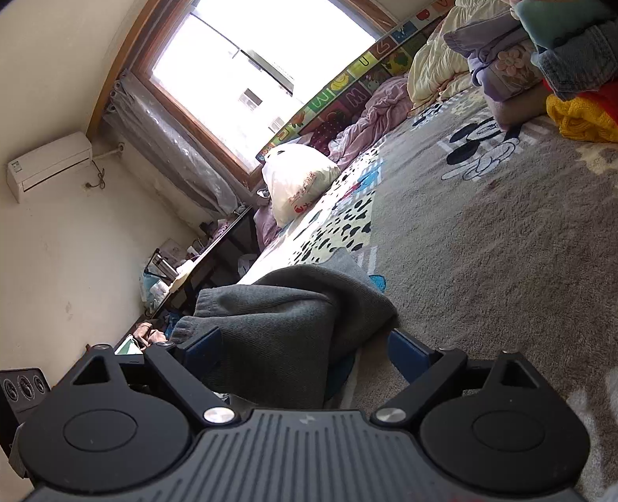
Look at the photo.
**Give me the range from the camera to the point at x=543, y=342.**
118 millimeters from the camera.

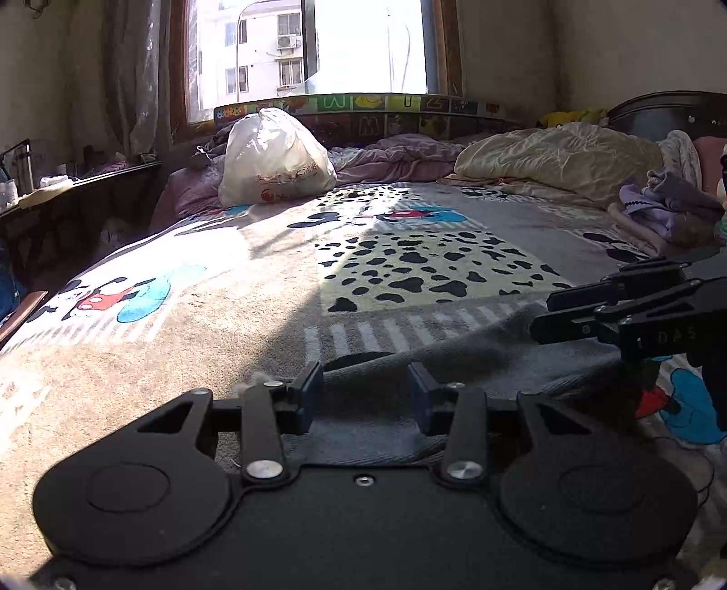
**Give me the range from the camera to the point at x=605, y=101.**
1224 millimeters from the camera.

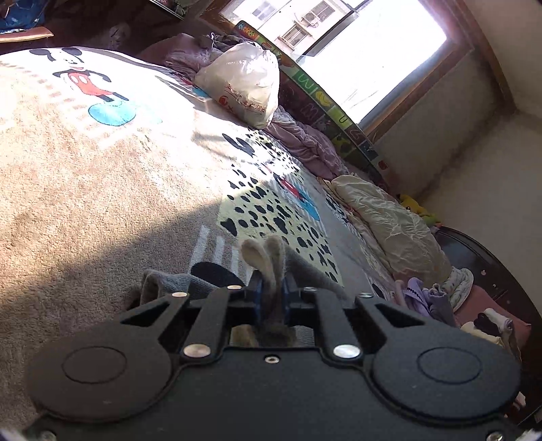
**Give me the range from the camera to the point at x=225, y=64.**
897 millimeters from the camera.

